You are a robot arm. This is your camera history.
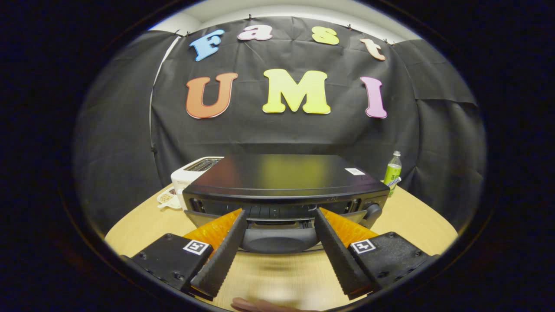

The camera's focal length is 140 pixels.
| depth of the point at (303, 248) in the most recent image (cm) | 12.2 |
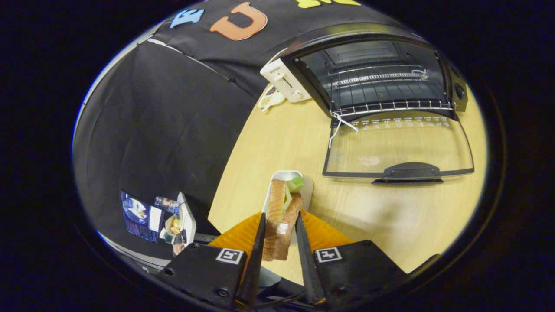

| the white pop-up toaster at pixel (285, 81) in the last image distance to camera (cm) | 27.8 |
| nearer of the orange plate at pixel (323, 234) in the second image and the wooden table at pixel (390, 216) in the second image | orange plate |
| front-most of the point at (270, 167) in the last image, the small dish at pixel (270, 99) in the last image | point at (270, 167) in the last image |
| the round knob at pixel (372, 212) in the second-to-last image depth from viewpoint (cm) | 16.1 |
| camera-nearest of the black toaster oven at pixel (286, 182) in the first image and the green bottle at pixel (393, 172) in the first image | black toaster oven |
